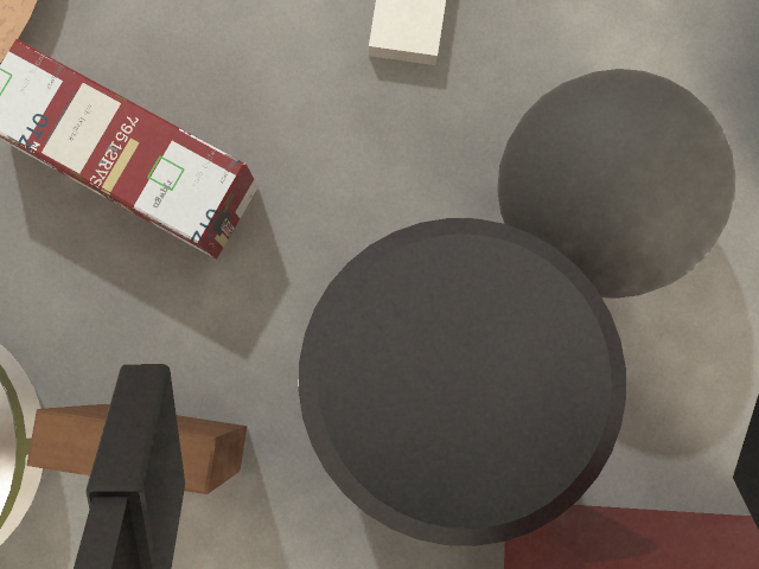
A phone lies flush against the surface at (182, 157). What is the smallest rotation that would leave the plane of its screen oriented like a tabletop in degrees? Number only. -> 0
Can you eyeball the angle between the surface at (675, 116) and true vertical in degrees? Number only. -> 64
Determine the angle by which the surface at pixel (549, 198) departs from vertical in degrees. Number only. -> 40
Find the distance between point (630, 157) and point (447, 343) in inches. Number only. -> 3.6
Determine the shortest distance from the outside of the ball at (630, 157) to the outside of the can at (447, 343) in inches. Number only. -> 0.5
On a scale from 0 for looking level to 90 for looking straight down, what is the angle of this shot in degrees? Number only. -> 84
